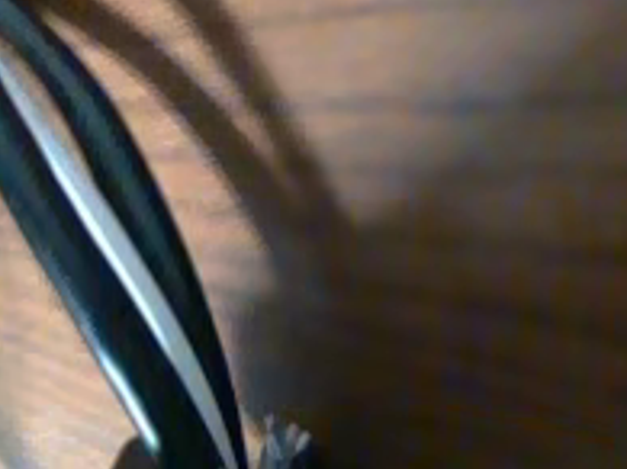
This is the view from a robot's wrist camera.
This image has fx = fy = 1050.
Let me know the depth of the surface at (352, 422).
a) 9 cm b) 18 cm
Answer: a
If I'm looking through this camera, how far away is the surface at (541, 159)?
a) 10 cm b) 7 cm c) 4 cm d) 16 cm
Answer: b
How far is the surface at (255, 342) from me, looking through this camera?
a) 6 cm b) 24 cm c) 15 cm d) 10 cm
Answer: d
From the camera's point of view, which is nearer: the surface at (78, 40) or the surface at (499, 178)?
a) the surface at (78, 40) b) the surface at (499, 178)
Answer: b
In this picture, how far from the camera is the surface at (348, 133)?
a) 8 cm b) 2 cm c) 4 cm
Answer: a
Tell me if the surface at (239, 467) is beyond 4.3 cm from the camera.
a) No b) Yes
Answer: b
